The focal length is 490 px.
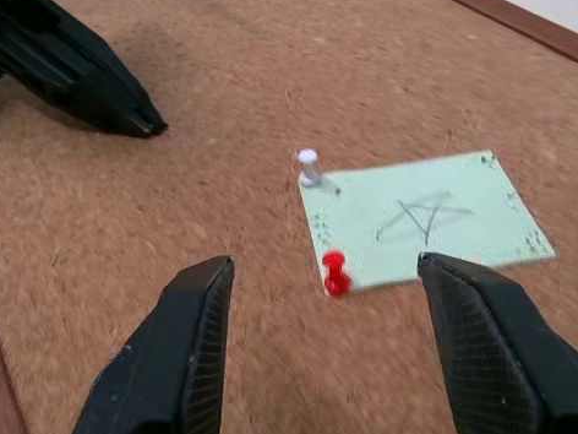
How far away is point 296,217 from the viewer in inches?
6.74

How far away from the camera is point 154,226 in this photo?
6.72 inches

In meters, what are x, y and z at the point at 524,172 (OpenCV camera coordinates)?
(0.089, -0.017, 0.182)

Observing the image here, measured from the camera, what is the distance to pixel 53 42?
18.5 centimetres

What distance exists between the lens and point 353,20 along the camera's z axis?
10.16 inches

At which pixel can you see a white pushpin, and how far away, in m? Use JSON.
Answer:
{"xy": [309, 167], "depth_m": 0.172}

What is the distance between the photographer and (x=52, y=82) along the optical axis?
18.3cm

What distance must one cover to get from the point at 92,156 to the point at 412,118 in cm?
13.3

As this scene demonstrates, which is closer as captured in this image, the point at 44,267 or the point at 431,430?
the point at 431,430

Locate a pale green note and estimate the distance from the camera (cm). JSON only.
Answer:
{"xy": [426, 221], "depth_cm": 16.9}

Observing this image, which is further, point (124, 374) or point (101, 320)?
point (101, 320)

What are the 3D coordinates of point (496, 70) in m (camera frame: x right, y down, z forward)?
(0.096, -0.068, 0.225)

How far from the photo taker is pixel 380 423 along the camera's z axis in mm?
125

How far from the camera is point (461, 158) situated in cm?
18.7

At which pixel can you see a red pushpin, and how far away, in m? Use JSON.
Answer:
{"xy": [334, 275], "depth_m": 0.152}

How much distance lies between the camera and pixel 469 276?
0.086 m

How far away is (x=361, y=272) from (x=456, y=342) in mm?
64

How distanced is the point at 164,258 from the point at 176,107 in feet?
0.269

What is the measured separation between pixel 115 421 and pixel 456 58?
0.735 ft

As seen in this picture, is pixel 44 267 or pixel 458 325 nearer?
pixel 458 325
